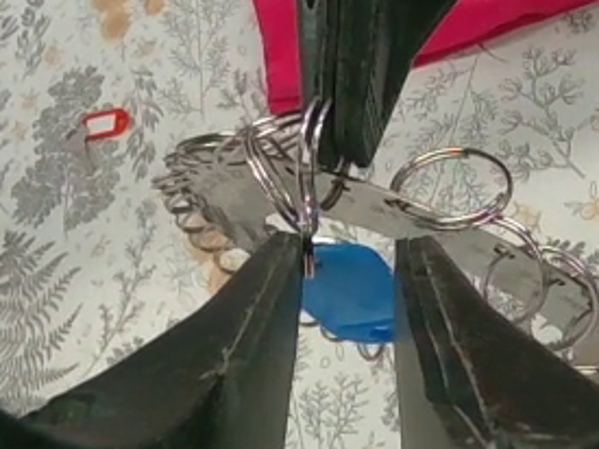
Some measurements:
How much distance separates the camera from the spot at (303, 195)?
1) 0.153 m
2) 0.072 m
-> 1
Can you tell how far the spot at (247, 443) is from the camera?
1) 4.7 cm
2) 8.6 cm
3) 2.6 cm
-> 2
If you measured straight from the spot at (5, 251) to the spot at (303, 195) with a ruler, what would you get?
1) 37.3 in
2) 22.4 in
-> 2
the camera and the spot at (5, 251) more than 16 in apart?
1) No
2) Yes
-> 2
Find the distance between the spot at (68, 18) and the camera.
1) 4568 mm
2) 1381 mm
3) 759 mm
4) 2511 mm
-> 3
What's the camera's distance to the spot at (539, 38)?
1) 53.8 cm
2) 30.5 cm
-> 1
